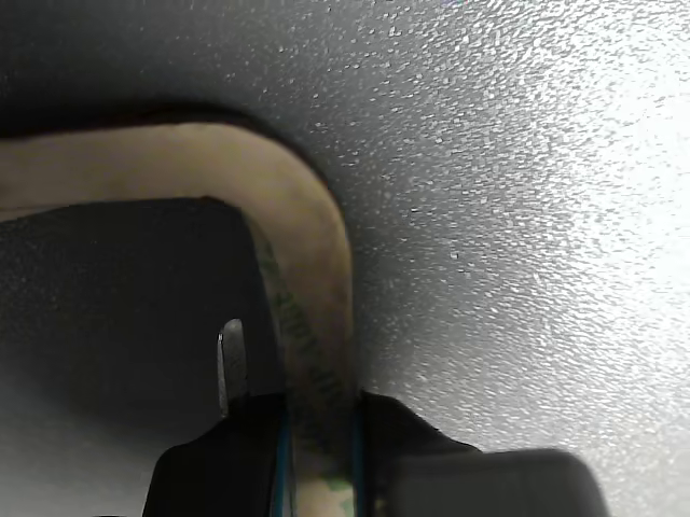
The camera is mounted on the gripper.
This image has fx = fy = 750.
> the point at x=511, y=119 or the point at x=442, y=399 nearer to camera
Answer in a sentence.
That's the point at x=511, y=119.
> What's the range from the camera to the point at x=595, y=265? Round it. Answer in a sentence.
That's 12 centimeters.
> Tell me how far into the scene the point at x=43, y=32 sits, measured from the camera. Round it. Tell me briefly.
10 centimeters from the camera.
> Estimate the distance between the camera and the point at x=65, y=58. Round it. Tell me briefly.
Approximately 10 centimeters.
